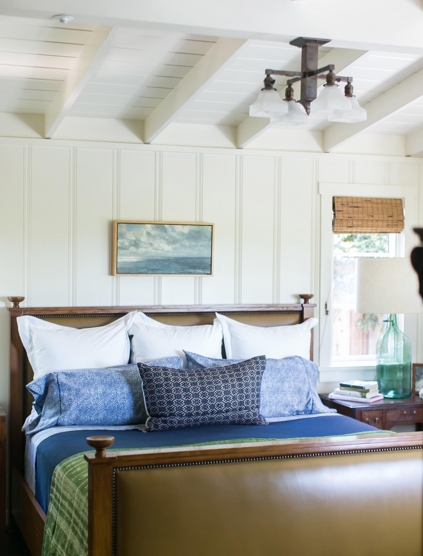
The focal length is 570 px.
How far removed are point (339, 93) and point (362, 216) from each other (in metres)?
2.13

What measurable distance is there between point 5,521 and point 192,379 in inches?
58.8

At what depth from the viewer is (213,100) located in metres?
3.54

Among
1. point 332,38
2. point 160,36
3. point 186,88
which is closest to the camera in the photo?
point 332,38

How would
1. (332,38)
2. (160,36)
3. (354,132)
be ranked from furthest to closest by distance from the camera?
1. (354,132)
2. (160,36)
3. (332,38)

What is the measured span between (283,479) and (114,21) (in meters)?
1.72

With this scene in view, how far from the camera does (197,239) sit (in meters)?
4.00

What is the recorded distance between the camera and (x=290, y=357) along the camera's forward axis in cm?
370

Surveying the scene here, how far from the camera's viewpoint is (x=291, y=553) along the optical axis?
6.46ft

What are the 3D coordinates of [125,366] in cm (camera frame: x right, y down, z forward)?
(-51, 53, 341)

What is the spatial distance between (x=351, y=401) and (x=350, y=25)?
2.55m

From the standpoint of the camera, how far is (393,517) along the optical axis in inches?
81.7

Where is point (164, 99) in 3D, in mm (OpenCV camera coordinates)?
(-288, -1088, 3488)

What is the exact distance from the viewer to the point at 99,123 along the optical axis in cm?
384

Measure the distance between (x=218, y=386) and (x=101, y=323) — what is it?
40.9 inches

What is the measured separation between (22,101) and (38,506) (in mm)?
2312

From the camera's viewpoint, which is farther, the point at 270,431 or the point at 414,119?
the point at 414,119

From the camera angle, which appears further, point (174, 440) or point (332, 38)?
point (174, 440)

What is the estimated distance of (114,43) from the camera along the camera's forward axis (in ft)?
8.73

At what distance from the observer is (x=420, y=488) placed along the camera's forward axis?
214 cm

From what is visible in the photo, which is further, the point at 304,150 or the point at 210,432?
the point at 304,150

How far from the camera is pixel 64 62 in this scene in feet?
9.52

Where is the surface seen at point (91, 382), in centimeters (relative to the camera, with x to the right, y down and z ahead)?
(-66, 58, 319)
